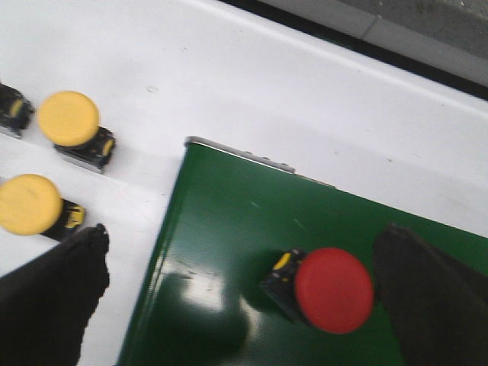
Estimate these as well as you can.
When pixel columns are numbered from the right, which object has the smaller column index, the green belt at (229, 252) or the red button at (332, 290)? The red button.
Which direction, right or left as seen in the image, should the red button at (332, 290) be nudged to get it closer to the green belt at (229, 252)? Left.
